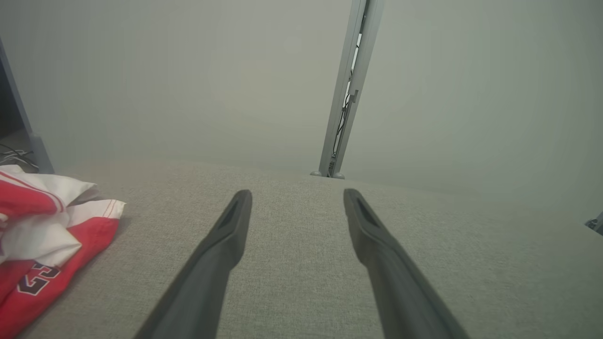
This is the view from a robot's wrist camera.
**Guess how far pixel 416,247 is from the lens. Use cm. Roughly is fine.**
About 30 centimeters

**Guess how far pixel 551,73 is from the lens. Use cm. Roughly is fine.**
About 59 centimeters

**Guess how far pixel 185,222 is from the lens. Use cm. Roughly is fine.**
About 27 centimeters

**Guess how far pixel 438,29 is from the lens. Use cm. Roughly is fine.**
About 57 centimeters

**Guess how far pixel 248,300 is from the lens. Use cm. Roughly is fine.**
About 20 centimeters

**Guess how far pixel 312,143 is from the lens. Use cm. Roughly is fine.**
About 71 centimeters

